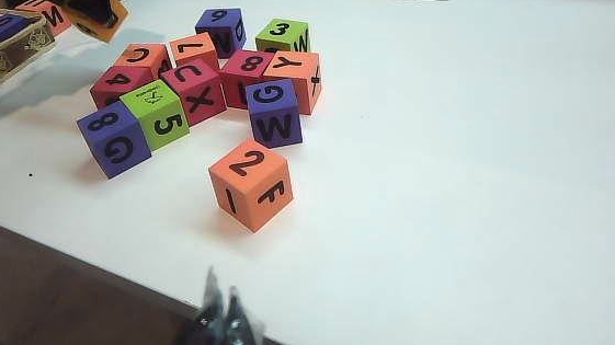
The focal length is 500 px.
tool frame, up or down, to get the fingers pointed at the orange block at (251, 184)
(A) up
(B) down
B
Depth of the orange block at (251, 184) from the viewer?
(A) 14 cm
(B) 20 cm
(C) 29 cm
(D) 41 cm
D
